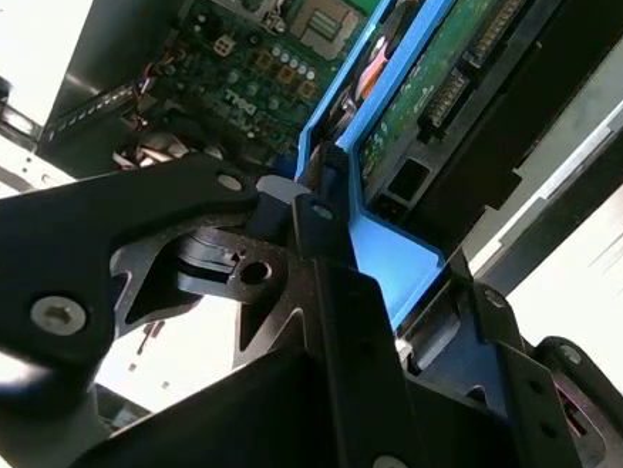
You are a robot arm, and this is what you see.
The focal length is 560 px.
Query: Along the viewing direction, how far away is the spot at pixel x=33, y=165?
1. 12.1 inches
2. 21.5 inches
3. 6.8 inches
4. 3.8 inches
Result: 1
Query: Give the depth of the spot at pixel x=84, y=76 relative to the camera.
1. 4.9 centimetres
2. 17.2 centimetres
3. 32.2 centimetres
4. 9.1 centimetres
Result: 3
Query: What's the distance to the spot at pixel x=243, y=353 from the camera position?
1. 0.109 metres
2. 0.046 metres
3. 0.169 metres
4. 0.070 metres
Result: 1
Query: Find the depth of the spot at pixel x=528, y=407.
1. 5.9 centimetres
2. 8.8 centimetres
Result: 2
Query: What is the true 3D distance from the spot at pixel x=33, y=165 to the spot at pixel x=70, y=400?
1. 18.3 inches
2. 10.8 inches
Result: 2
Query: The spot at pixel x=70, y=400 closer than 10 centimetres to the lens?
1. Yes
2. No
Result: 1
